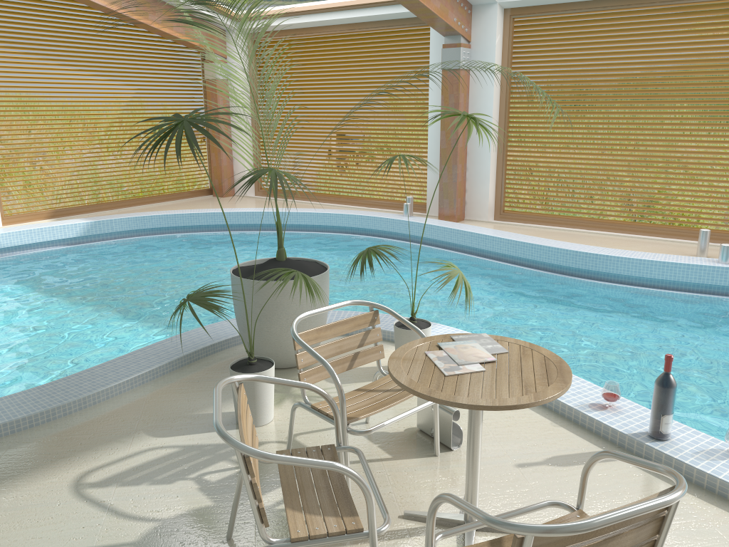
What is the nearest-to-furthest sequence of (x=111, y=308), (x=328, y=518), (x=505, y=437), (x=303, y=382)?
(x=328, y=518) → (x=303, y=382) → (x=505, y=437) → (x=111, y=308)

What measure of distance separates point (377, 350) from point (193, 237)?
7.12 metres

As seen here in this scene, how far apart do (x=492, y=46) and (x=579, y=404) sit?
6.63 metres

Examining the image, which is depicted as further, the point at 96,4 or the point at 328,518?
the point at 96,4

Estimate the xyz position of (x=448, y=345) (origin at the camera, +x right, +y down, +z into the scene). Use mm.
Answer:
(351, 298, 2630)

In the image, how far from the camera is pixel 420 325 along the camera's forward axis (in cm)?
405

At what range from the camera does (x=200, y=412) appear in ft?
11.9

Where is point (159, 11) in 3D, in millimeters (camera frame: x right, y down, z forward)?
(-3401, -4344, 10454)

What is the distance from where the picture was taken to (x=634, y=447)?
3159 millimetres

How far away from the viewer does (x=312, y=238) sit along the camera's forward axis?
968 cm

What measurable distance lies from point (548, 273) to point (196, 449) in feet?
17.7

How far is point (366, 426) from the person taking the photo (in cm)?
346

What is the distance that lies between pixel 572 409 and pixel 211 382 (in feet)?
7.15

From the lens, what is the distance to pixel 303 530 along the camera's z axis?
205cm

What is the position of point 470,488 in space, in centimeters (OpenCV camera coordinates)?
(43, 87, 257)

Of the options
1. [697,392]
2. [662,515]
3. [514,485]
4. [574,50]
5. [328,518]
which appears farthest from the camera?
[574,50]

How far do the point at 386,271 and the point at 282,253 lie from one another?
3652mm

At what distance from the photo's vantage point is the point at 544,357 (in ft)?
8.31

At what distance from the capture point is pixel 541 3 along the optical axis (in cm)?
850

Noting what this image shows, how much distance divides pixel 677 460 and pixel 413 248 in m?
6.17

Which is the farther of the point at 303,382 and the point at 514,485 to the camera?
the point at 514,485

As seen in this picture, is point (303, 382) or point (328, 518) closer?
point (328, 518)

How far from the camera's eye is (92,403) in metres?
3.71
